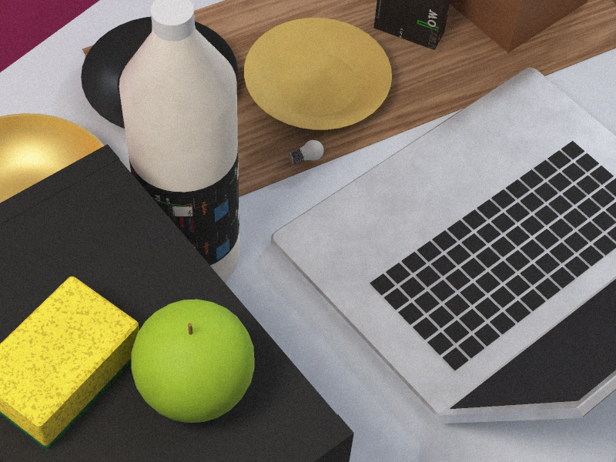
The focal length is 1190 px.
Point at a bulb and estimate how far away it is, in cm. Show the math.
Location: (307, 152)
Edges: (289, 158), (323, 147)
Apparent span = sqrt((323 - 289)^2 + (158 - 147)^2) = 36 px
True span: about 3.4 cm
Depth = focal length * true span / apparent span = 1190 * 3.4 / 36 = 112.4 cm
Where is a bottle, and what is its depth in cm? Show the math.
Location: (185, 132)
Edges: (127, 142), (237, 140)
Apparent span = sqrt((237 - 127)^2 + (142 - 140)^2) = 110 px
True span: about 8.5 cm
Depth = focal length * true span / apparent span = 1190 * 8.5 / 110 = 92.0 cm
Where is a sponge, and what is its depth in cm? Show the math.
Location: (63, 360)
Edges: (5, 417), (112, 304)
Apparent span = sqrt((112 - 5)^2 + (417 - 304)^2) = 156 px
True span: about 9.8 cm
Depth = focal length * true span / apparent span = 1190 * 9.8 / 156 = 74.8 cm
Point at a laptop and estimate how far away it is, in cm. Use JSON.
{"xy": [480, 259], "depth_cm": 107.8}
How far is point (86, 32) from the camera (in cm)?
123.3
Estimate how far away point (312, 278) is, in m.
1.061
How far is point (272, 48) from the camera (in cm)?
121.0
